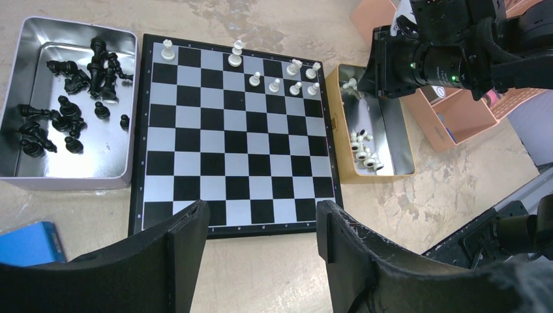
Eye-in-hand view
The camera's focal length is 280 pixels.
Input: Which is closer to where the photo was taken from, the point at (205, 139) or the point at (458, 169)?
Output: The point at (205, 139).
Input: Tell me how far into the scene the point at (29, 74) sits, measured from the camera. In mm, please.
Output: Approximately 327 millimeters.
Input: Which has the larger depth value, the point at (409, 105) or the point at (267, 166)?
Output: The point at (409, 105).
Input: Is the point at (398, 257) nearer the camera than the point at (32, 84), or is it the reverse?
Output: The point at (398, 257).
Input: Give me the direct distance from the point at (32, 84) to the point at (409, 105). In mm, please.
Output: Approximately 585 millimeters.
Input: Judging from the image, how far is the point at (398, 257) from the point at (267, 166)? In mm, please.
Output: Approximately 317 millimeters.
